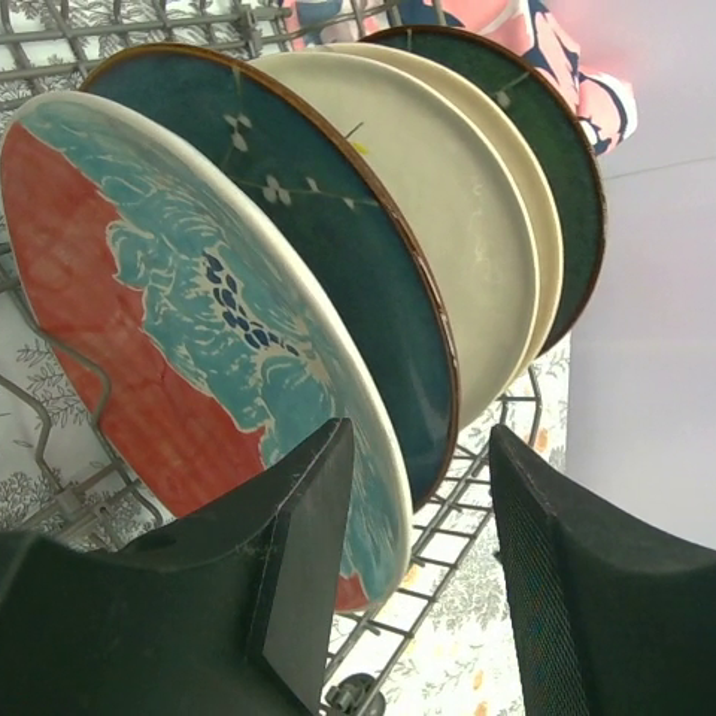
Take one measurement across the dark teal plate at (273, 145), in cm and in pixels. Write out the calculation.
Physical size ~ 15.7 cm
Edges: (159, 45), (457, 419)
Apparent size = sqrt((457 - 159)**2 + (419 - 45)**2) = 478 px
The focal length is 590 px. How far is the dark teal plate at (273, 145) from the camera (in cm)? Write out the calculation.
Depth = focal length * physical size / apparent size = 590 * 15.7 / 478 = 19.4 cm
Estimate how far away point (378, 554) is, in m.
0.20
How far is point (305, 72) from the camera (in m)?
0.26
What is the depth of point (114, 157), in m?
0.18
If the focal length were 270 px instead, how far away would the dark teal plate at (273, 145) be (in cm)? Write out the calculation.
Depth = focal length * physical size / apparent size = 270 * 15.7 / 478 = 8.9 cm
